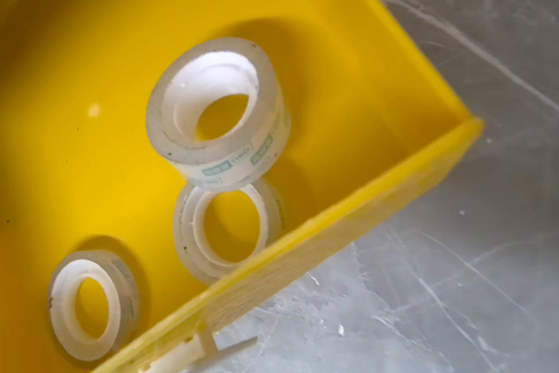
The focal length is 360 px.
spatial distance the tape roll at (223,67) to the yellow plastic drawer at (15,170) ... 0.127 m
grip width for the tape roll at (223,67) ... 0.045 m
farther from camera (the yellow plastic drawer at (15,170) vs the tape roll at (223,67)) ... The yellow plastic drawer
